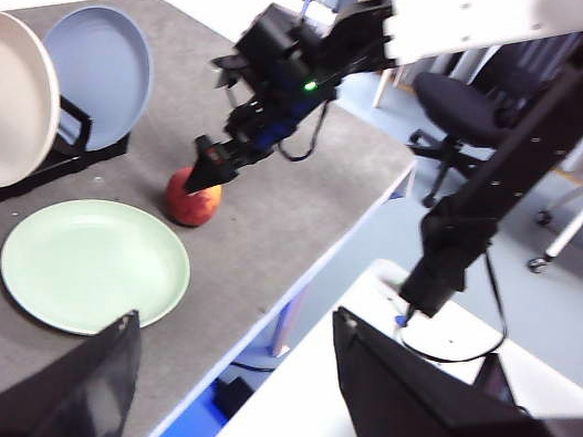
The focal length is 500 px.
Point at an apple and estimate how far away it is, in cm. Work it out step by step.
Position in the image: (190, 209)
Opposite edges: (167, 184), (213, 213)
Size in pixels = sqrt((213 - 167)^2 + (213 - 184)^2) = 54 px
Actual size: about 7.1 cm
Depth = focal length * actual size / size in pixels = 500 * 7.1 / 54 = 65.7 cm
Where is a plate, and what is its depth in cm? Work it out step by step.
Position in the image: (85, 261)
Opposite edges: (1, 267), (188, 267)
Size in pixels = 188 - 1 = 187 px
Actual size: about 20.0 cm
Depth = focal length * actual size / size in pixels = 500 * 20.0 / 187 = 53.5 cm
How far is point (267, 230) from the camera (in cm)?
71.9
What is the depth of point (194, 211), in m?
0.651
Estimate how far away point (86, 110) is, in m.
0.699
